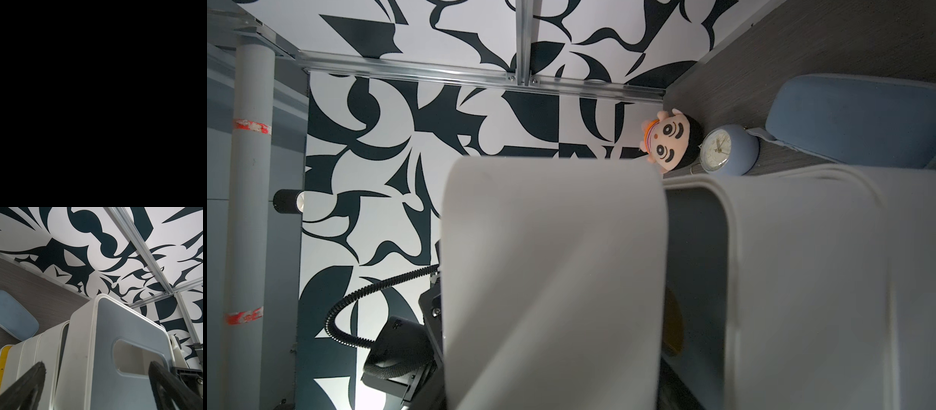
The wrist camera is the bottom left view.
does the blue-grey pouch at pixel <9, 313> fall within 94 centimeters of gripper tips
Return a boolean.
true
